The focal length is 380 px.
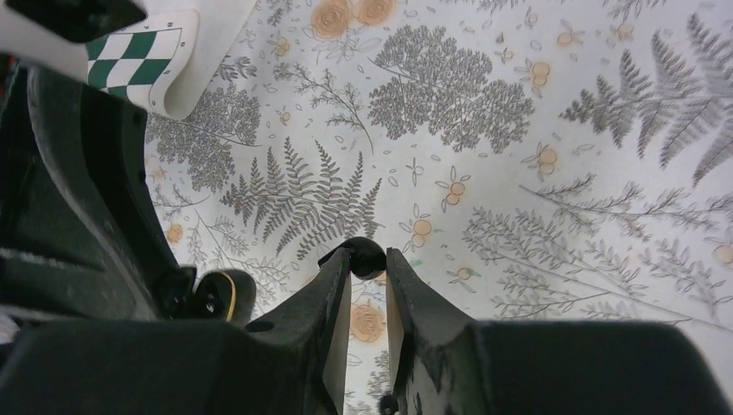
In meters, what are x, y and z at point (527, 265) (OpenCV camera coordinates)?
(0.101, 0.035, 0.239)

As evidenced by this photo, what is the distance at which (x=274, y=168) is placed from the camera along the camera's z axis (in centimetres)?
32.5

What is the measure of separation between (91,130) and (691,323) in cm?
33.5

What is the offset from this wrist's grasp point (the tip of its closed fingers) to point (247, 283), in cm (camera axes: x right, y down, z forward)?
(-6.3, 1.9, 4.4)

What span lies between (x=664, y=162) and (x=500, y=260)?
110mm

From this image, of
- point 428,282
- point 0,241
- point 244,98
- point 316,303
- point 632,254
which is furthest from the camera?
point 244,98

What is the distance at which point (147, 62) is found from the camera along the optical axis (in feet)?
1.265

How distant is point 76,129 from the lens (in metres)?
0.162

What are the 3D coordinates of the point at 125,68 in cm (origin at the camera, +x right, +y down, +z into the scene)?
(-25.9, -15.1, 39.2)

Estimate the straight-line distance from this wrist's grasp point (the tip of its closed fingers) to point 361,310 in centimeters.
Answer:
14.1

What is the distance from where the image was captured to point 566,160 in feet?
0.776

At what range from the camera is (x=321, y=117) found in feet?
1.024

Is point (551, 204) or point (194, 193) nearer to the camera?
point (551, 204)

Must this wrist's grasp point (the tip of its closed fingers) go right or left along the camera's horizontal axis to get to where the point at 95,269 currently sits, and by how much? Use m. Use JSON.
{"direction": "left", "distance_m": 0.118}

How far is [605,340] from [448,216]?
9.16 inches

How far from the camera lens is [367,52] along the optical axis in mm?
302

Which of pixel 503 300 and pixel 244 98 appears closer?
pixel 503 300

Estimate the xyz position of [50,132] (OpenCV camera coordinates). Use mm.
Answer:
(-129, -32, 149)

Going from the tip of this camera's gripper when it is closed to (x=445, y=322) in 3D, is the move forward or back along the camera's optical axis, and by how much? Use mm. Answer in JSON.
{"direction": "back", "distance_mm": 73}

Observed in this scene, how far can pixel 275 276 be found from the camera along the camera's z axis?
312 millimetres

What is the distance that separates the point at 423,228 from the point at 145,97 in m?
0.305

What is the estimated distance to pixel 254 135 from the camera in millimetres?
338

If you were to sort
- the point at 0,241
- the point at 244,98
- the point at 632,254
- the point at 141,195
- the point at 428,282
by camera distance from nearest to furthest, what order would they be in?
the point at 0,241 → the point at 141,195 → the point at 632,254 → the point at 428,282 → the point at 244,98

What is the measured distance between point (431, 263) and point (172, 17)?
1.237 feet

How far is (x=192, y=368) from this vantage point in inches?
1.22

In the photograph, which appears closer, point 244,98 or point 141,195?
point 141,195

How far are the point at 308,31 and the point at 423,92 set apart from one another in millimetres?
127
